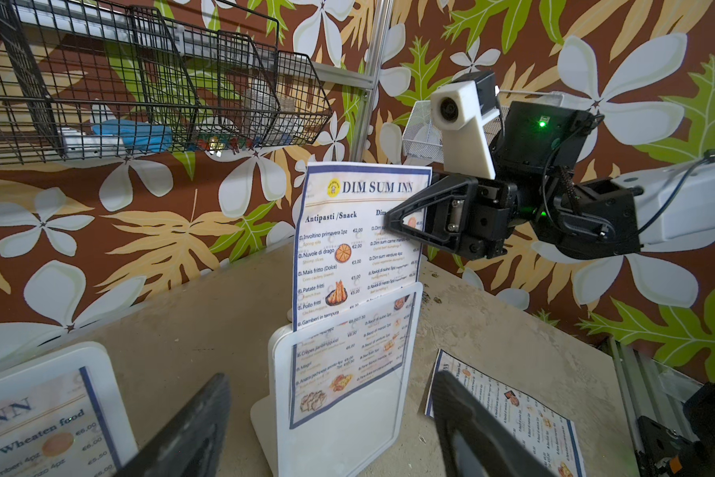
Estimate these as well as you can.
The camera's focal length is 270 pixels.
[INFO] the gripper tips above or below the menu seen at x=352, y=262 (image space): below
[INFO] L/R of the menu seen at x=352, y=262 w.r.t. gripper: right
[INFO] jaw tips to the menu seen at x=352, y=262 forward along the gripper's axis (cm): 12
